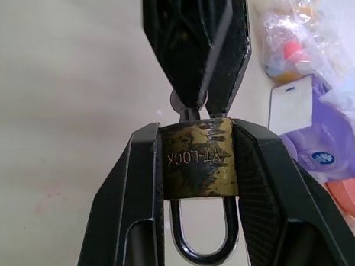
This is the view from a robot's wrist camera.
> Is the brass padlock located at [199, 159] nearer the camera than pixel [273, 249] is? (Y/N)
N.
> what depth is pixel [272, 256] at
Around 6.5 cm.
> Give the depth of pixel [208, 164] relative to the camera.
Around 8.8 cm.
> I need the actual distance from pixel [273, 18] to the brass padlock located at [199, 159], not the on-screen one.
Around 43.1 cm.
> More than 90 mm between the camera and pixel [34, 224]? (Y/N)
Y.
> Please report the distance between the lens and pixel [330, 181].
Around 41.9 cm.
